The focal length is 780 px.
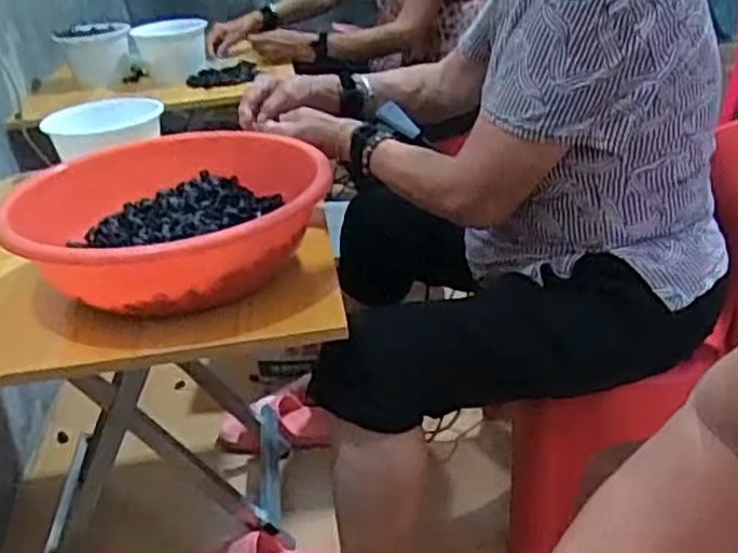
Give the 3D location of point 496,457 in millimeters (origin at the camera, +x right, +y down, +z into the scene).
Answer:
(213, 301, 1275)

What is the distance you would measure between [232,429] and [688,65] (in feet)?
3.248

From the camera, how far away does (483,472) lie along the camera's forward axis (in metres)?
1.265

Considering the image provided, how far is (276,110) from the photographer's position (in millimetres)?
1055

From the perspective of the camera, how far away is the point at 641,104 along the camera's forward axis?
2.604 ft

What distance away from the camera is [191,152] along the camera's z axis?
998 millimetres

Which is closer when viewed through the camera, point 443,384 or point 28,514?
point 443,384

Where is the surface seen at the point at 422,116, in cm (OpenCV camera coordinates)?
(8.2, -23.9, 117.1)

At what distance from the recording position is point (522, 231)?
925mm

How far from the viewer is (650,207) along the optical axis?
857 mm

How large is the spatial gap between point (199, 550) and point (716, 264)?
0.794m

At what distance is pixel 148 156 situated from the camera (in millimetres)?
985

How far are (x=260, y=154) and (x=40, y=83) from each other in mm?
926

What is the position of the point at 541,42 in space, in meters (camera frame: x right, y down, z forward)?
(0.170, -0.230, 0.764)

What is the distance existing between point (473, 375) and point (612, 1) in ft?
1.475

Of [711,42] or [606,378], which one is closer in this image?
[711,42]

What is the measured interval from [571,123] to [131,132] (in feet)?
2.021

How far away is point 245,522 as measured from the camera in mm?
1113

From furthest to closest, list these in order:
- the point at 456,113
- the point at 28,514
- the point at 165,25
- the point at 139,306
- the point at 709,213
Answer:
the point at 165,25 > the point at 28,514 > the point at 456,113 > the point at 709,213 > the point at 139,306

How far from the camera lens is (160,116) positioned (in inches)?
42.77

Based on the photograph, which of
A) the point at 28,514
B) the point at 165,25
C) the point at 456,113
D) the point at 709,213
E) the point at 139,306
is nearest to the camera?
the point at 139,306

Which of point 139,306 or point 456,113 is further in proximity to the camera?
point 456,113

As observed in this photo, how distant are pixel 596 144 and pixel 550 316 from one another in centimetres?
20.5
